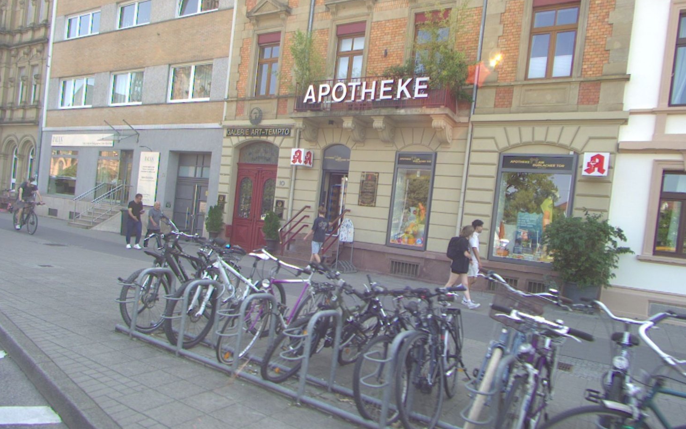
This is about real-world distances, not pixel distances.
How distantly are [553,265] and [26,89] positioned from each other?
92.8ft

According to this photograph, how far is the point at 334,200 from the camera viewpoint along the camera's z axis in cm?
1827

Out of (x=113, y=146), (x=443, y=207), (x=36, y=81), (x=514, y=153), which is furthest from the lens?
(x=36, y=81)

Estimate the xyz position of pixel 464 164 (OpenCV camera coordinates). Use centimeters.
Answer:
(334, -133, 1277)

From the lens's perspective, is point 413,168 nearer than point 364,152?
Yes

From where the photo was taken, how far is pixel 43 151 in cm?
2452

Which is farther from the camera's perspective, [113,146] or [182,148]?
[113,146]

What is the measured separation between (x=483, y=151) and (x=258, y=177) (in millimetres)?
8125

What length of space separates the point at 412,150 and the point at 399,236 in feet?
8.36

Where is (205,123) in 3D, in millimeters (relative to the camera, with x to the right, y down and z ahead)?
(-5418, -3447, 18284)

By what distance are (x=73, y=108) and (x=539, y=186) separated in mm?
22213

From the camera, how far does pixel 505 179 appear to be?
41.3ft

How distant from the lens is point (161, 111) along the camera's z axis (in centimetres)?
1966

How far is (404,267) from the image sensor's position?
1362 cm

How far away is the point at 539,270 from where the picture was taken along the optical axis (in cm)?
1139

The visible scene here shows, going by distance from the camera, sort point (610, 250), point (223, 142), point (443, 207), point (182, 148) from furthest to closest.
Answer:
point (182, 148)
point (223, 142)
point (443, 207)
point (610, 250)

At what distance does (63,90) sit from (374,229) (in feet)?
65.2

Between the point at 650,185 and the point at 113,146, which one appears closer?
the point at 650,185

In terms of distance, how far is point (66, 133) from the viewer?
2347 cm

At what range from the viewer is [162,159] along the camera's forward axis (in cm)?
1947

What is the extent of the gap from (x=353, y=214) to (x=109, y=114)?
1400cm

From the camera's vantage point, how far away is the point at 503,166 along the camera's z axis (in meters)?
12.1

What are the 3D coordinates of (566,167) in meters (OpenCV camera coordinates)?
(5.48, -1.10, 11.38)
